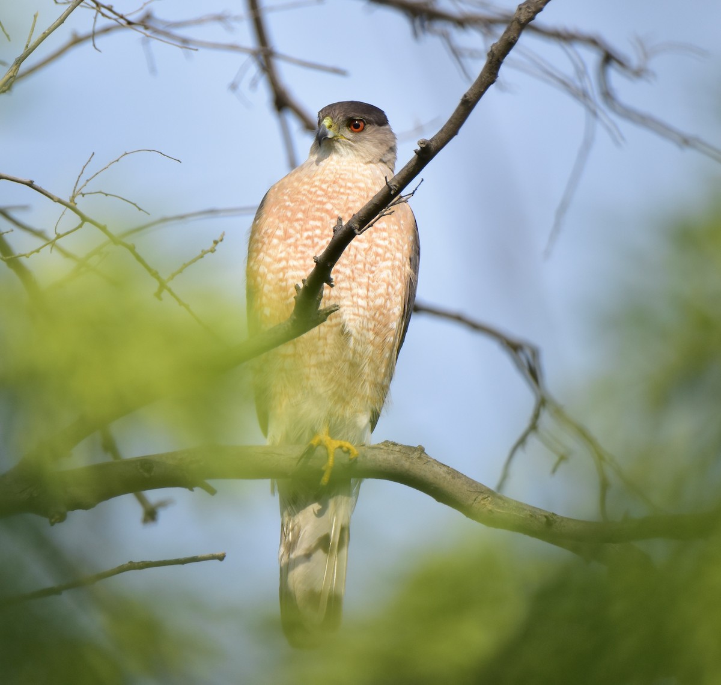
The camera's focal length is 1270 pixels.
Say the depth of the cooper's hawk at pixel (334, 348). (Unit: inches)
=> ~38.3 inches
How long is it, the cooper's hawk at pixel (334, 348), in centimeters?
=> ~42.0 centimeters
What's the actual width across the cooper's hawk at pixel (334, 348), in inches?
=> ~4.5 inches
